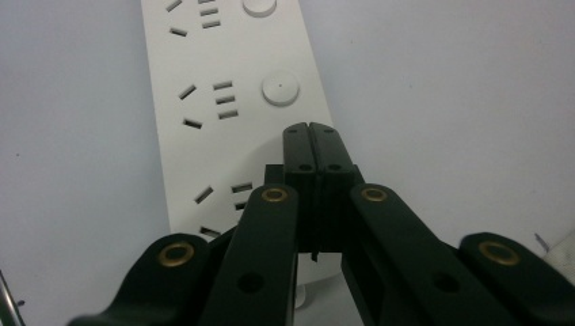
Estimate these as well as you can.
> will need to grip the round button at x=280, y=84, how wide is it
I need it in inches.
0.6 inches.
